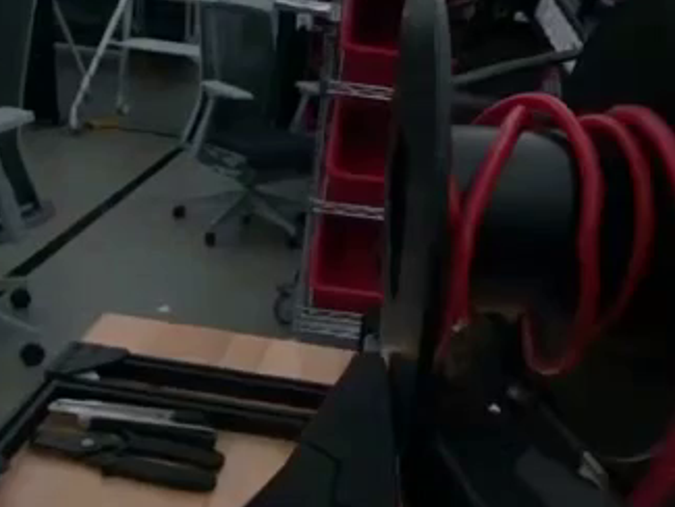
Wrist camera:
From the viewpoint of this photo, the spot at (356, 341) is 1.942 m away.
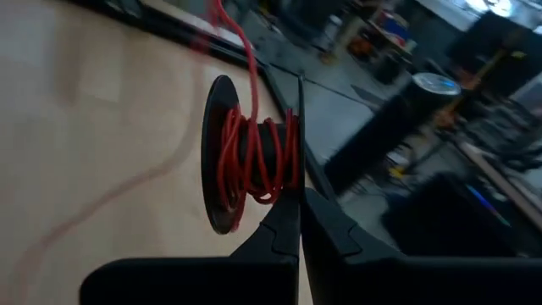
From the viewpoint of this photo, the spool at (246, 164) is 0.112 m away.
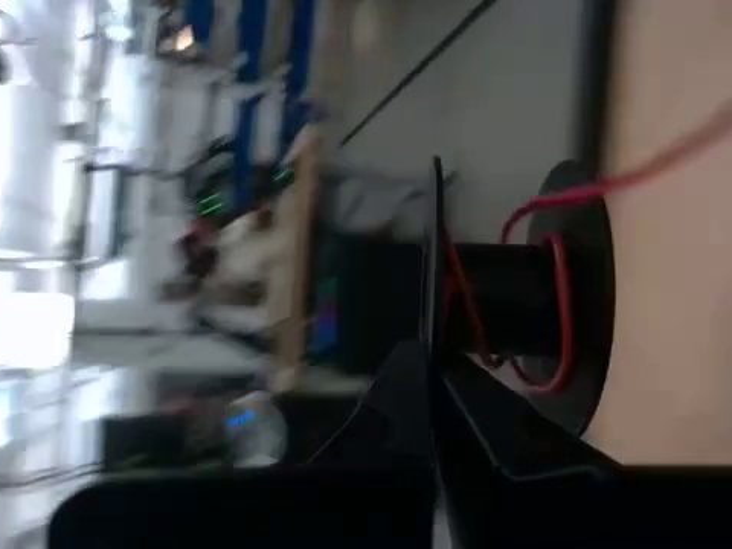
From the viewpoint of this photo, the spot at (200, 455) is 2.284 m away.
